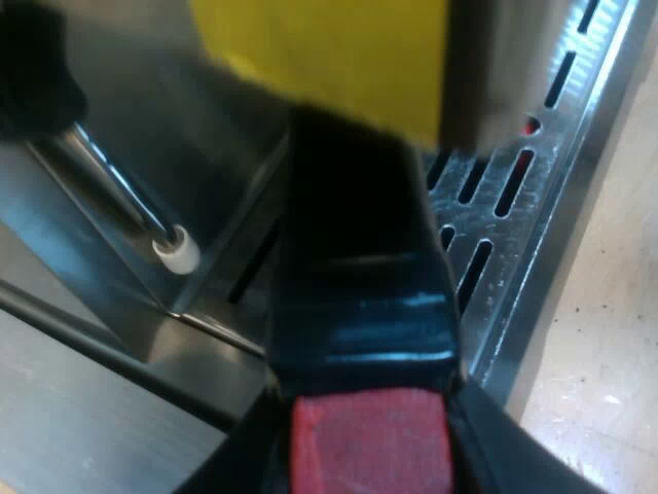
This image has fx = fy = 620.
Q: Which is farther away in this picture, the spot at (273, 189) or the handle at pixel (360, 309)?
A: My answer is the spot at (273, 189).
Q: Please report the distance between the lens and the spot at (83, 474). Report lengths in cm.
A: Maybe 21.9 cm.
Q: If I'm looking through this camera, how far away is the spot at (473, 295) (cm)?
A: About 23.4 cm.
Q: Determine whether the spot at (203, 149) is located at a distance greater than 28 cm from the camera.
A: no
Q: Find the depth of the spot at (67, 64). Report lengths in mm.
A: I'd say 146 mm.
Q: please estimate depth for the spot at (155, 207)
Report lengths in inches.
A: Its depth is about 7.8 in.
